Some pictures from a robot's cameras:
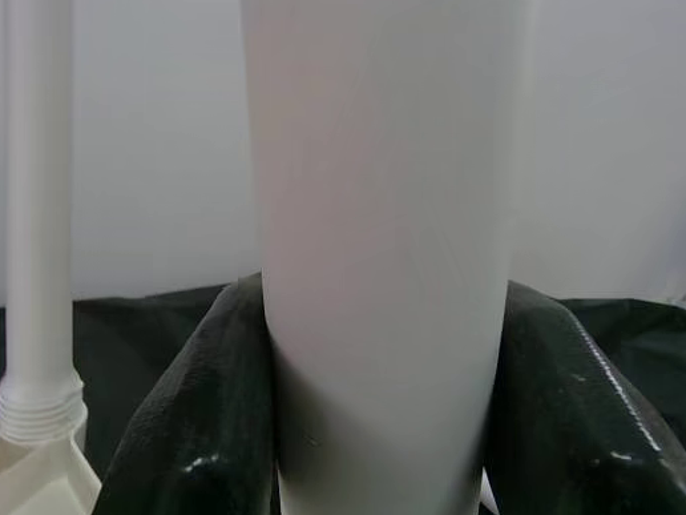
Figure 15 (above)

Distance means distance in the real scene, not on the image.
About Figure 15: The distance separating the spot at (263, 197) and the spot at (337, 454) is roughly 3 centimetres.
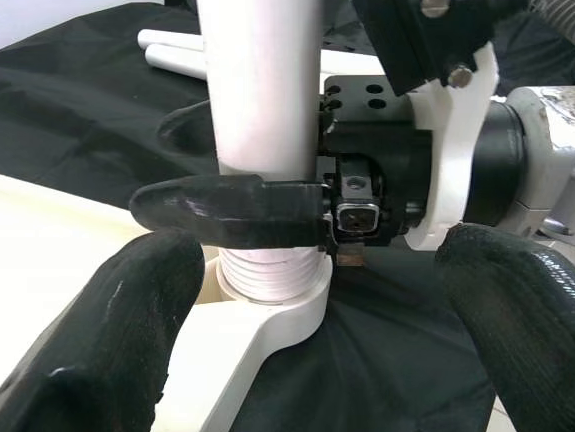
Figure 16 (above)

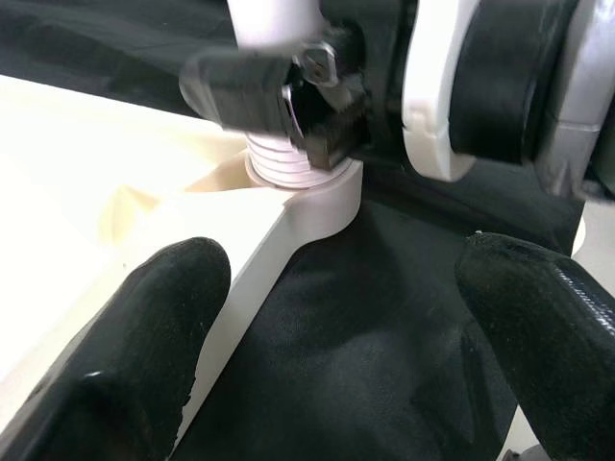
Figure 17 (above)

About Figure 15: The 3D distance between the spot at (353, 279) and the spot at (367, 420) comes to 2 centimetres.
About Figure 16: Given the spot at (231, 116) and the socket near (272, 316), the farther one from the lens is the socket near (272, 316).
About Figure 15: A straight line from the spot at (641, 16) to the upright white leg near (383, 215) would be 93 centimetres long.
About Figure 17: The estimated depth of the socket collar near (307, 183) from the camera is 20 centimetres.
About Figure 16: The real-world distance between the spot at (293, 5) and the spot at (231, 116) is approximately 4 centimetres.
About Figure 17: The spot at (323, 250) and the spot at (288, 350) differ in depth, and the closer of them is the spot at (288, 350).
